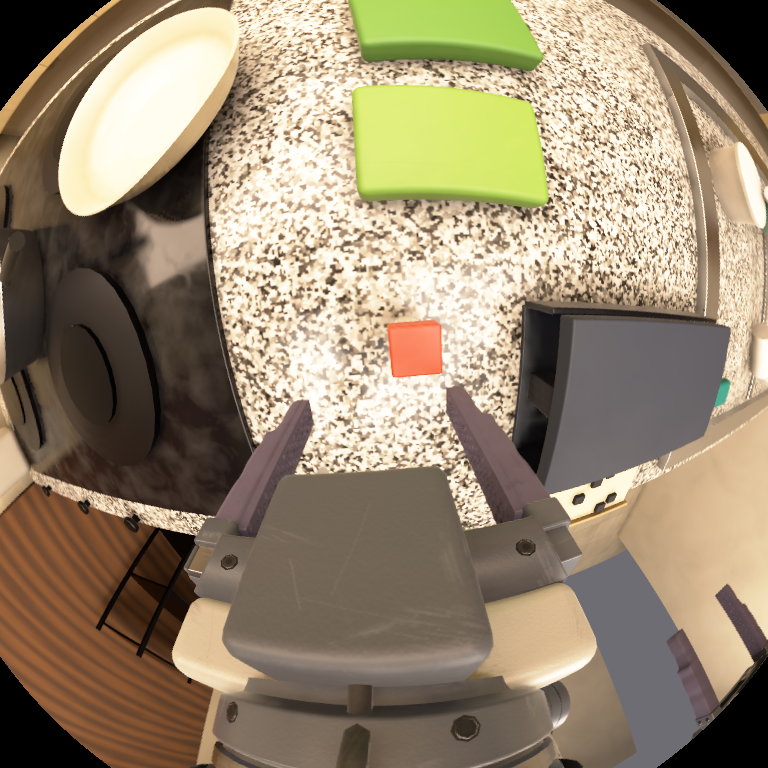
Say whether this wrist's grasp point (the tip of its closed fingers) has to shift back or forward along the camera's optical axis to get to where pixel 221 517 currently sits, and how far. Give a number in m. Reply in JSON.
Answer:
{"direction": "back", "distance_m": 0.092}

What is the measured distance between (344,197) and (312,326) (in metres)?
0.116

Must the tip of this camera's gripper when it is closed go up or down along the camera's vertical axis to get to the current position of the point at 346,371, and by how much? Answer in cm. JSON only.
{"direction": "up", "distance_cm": 2.4}

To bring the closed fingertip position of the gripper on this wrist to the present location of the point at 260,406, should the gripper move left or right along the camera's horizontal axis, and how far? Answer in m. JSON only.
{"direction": "left", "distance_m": 0.121}

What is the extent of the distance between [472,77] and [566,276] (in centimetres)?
22.5

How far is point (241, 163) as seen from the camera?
17.9 cm

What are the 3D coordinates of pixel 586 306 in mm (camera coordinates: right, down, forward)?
(174, -66, 194)

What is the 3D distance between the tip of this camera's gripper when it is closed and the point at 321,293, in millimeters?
119

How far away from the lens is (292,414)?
146mm

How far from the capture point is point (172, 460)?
28.3 centimetres

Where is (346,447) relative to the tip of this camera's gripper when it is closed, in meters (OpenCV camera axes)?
(-0.035, 0.052, 0.116)

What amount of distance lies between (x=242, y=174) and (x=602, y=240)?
14.06 inches

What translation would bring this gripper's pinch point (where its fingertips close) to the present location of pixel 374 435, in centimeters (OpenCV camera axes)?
(-0.6, 3.8, 11.1)

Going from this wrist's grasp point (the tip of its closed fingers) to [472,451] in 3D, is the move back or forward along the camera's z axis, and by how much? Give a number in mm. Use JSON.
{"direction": "back", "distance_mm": 52}

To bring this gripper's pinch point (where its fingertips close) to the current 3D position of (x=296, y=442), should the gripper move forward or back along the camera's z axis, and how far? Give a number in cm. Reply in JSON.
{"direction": "back", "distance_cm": 3.6}

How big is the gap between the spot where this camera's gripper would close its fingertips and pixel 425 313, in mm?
108

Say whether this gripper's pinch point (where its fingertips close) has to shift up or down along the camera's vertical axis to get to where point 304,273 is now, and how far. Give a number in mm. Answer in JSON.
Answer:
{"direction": "up", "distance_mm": 107}

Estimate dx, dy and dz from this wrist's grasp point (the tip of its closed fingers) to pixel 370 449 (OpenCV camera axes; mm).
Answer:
(-11, 54, 117)

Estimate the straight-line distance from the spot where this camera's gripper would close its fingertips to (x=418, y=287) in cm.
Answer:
11.7

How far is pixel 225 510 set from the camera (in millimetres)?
79
